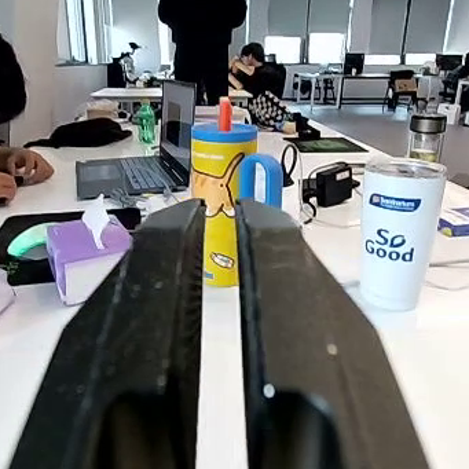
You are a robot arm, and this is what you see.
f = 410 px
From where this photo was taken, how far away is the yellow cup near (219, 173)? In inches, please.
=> roughly 19.8 inches
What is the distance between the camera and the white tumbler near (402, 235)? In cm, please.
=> roughly 46.4 centimeters
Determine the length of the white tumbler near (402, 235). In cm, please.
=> roughly 18.1 centimeters
